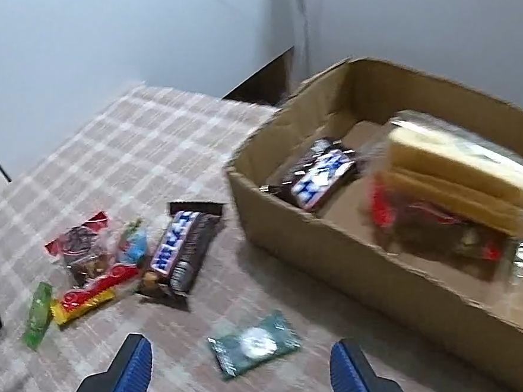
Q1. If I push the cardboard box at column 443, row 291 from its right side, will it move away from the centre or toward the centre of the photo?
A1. Toward the centre.

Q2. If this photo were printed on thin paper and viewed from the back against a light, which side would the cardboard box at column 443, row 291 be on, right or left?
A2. Left.

